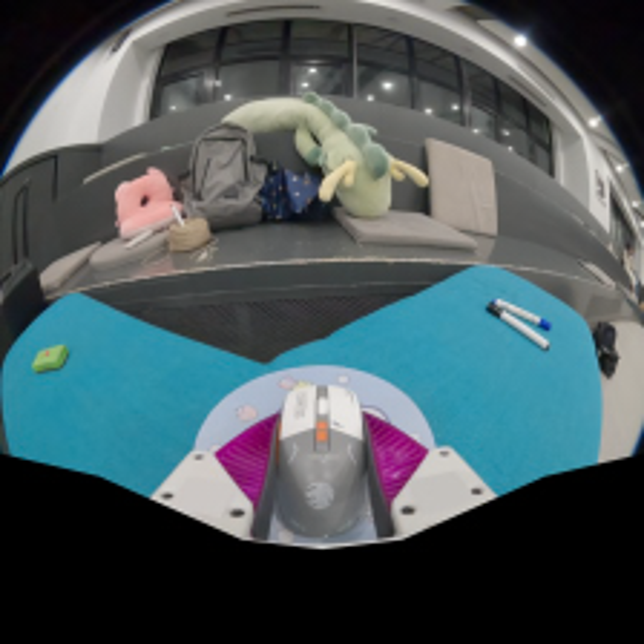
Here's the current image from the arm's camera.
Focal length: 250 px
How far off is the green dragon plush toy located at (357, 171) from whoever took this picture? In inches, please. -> 27.3
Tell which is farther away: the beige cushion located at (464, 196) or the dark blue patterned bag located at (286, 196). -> beige cushion
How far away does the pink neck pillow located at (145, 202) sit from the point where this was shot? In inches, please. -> 30.8
